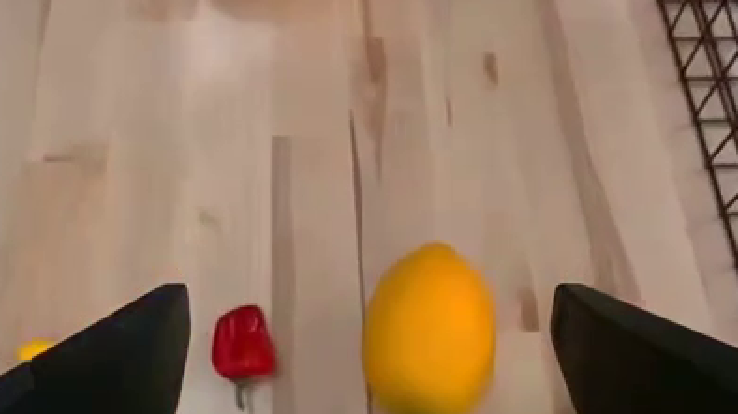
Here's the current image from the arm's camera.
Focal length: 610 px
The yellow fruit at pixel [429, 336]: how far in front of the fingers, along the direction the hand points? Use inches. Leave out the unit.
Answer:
4.5
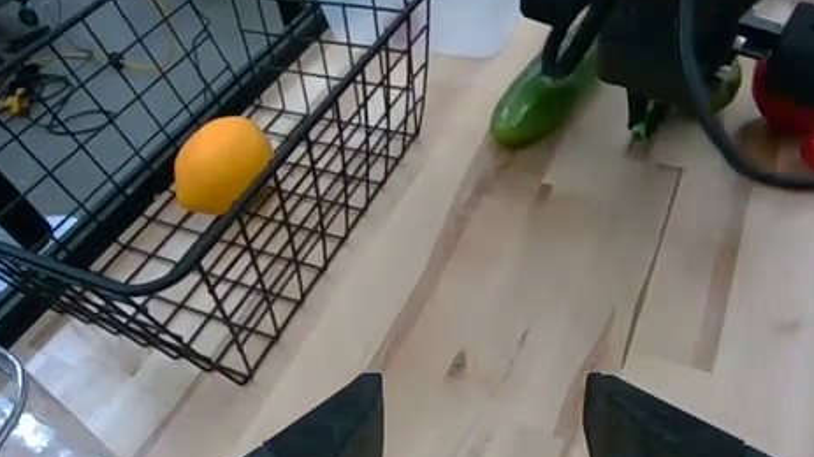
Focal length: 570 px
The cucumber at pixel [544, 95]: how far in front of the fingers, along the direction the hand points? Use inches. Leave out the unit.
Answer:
13.3
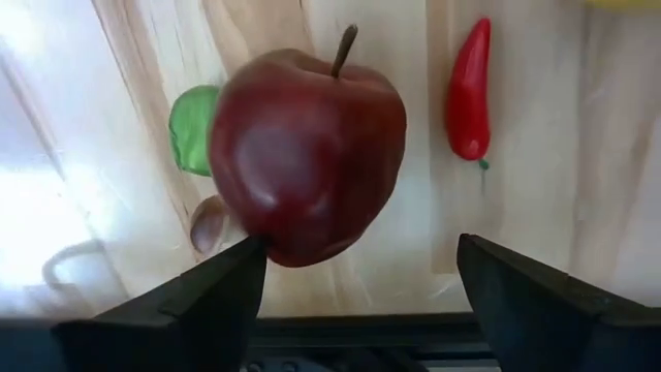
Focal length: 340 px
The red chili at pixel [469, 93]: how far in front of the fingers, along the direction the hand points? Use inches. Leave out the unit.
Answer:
1.4
